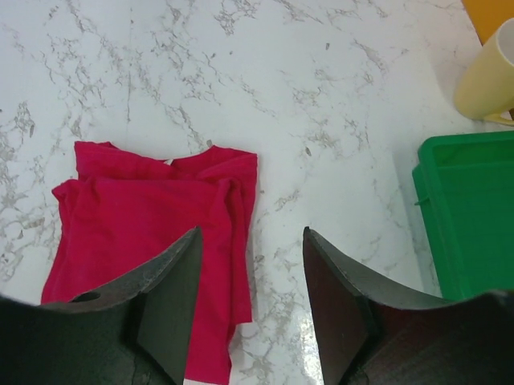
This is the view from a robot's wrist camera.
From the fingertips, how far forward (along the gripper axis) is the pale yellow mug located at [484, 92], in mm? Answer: Around 246 mm forward.
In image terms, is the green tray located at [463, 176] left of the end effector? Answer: no
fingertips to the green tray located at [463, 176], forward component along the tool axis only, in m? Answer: 0.185 m from the fingertips.
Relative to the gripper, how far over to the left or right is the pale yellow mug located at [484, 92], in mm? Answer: Roughly 275 mm right.
